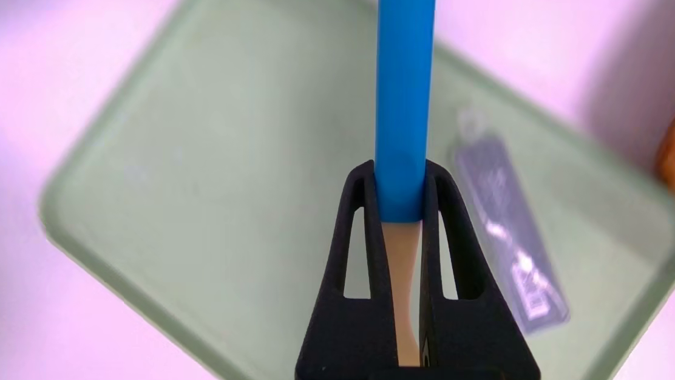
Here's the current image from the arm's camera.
Question: Q: distance between pixel 280,128 and pixel 174,171? Answer in cm.
Answer: 8.3 centimetres

Question: Depth of pixel 174,171 from the viewer? Answer in cm.
Answer: 29.1 centimetres

Question: From where the camera is, is pixel 548,217 the more distant one compared to pixel 0,55? Write 1 for yes and 0 for no.
Answer: 0

Question: how far away is pixel 484,164 from the camera in this shot
Answer in cm.
Answer: 24.8 centimetres

Question: How far is pixel 72,205 from where the picture was taken? Answer in cm.
Answer: 29.9 centimetres

Question: Distance of pixel 280,128 from the lens? Answer in cm.
Answer: 28.4 centimetres

Question: What's the 3D distance pixel 72,205 to pixel 0,55? Answer in cm.
Answer: 13.7 centimetres

Question: i need the depth for pixel 639,188
Answer in cm.
Answer: 24.4 centimetres

